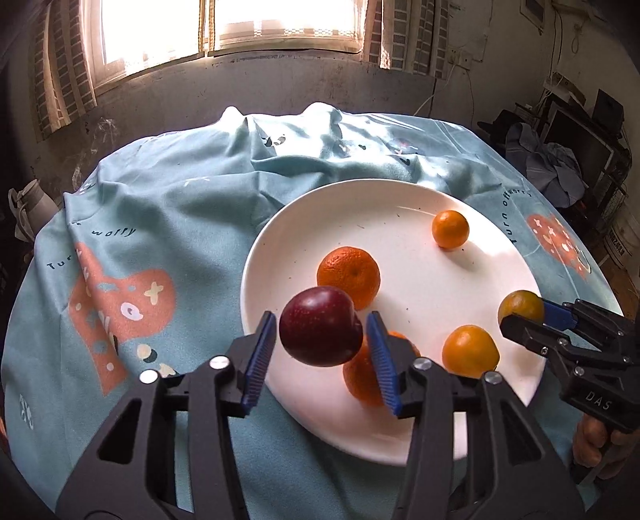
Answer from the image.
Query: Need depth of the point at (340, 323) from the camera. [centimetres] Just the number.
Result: 9.7
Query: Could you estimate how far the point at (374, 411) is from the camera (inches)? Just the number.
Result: 4.9
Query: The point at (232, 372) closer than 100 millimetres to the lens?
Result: yep
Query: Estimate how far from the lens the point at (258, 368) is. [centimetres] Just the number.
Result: 8.0
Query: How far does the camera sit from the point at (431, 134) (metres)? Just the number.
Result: 0.420
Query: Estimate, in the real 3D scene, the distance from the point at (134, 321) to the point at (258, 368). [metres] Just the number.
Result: 0.116
